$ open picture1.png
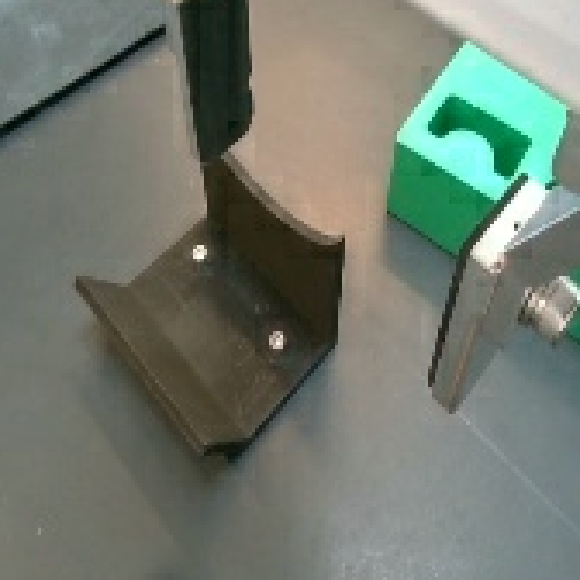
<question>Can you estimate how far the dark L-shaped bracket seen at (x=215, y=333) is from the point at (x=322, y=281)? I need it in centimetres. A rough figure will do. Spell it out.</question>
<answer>eight centimetres</answer>
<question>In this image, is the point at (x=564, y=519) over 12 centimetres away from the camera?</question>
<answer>yes</answer>
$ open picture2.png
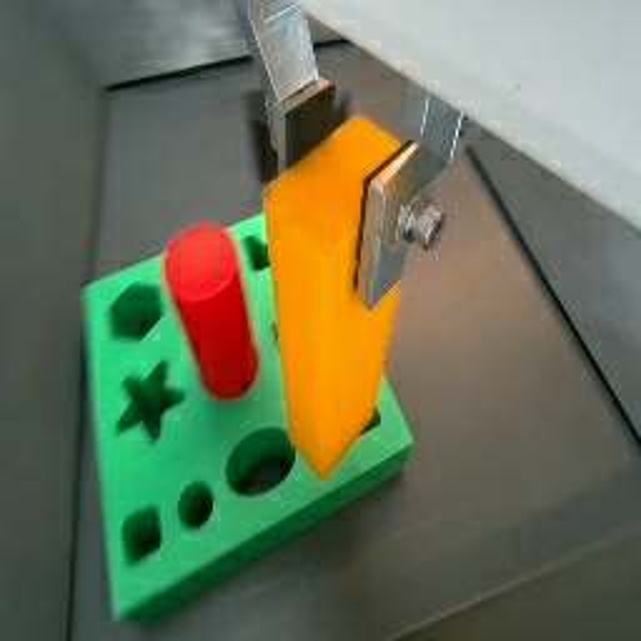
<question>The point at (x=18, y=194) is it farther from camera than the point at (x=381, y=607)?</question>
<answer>yes</answer>
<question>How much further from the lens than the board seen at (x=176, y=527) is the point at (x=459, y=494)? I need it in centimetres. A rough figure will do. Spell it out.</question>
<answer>six centimetres</answer>
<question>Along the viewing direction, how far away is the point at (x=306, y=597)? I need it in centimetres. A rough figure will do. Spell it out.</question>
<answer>thirty centimetres</answer>
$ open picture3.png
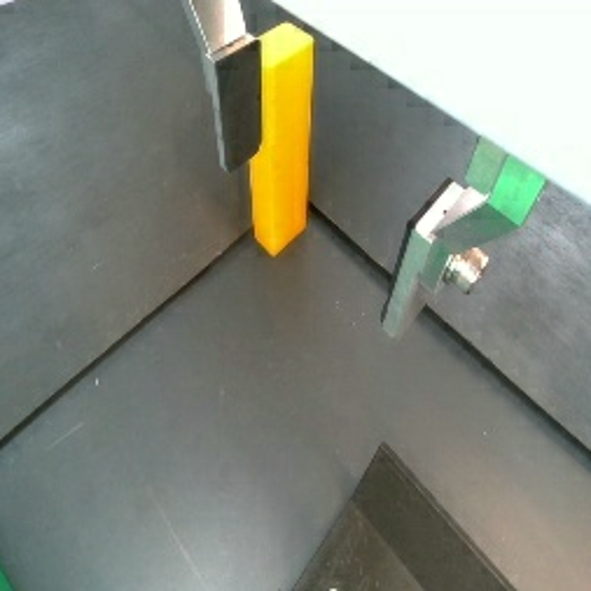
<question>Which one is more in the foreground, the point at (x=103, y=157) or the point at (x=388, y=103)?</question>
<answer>the point at (x=103, y=157)</answer>
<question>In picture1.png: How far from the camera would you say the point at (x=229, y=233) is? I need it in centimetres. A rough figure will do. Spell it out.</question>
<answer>thirty-seven centimetres</answer>
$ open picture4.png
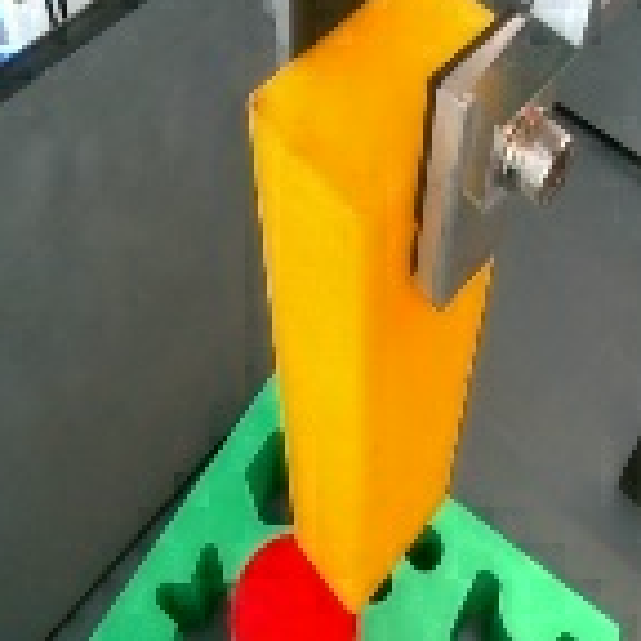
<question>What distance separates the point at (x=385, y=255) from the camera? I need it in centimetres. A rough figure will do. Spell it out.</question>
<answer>fourteen centimetres</answer>
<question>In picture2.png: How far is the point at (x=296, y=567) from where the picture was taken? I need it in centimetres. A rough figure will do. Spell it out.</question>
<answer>thirty-one centimetres</answer>
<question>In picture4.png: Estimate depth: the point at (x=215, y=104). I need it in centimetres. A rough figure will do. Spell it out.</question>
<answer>forty-seven centimetres</answer>
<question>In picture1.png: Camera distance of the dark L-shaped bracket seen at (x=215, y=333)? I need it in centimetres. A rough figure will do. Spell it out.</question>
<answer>thirty-four centimetres</answer>
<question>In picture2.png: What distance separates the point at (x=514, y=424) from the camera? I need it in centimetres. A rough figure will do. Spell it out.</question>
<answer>thirty-six centimetres</answer>
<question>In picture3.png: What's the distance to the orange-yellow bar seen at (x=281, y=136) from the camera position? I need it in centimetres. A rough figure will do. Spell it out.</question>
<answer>thirty centimetres</answer>
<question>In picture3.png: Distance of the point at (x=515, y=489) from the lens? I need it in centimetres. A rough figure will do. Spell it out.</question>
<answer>twenty-eight centimetres</answer>
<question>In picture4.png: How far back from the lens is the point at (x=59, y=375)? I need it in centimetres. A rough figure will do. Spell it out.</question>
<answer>forty-two centimetres</answer>
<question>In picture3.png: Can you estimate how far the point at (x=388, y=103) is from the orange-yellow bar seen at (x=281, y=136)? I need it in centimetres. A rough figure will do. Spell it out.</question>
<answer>thirteen centimetres</answer>
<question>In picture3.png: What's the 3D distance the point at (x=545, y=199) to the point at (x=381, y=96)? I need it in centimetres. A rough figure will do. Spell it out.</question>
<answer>sixteen centimetres</answer>
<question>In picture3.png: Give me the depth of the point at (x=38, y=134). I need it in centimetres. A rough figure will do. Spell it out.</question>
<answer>twenty-eight centimetres</answer>
